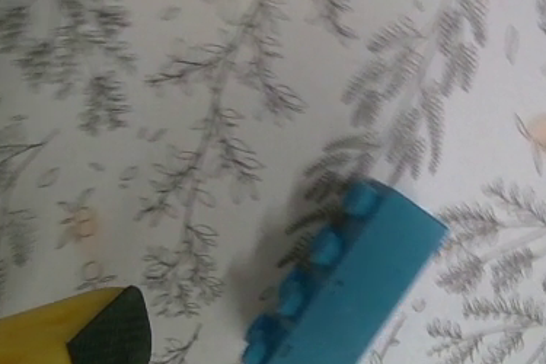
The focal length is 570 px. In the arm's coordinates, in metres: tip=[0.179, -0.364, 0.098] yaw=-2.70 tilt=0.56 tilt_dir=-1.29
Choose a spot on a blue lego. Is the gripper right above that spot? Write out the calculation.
Blue lego: pixel (341, 318)
Spot straight below the gripper: (327, 258)
Gap right in the image ≈ 0.003 m
Gap up in the image ≈ -0.014 m
Image right, in the arm's axes = (cos(yaw), sin(yaw)) = (cos(-2.70), sin(-2.70)) = (-0.904, -0.427)
Image up, in the arm's axes = (-sin(yaw), cos(yaw)) = (0.427, -0.904)
Move = gap right × image right + gap up × image up = 0.003 × (-0.904, -0.427) + (-0.014) × (0.427, -0.904) = (-0.009, 0.011) m
New position = tip + move = (0.179, -0.364) + (-0.009, 0.011) = (0.170, -0.353) m
Length of the move = √((-0.009)² + 0.011²) = 0.014 m
Lined up (within 0.02 m)? 0.014 < 0.02, so yes
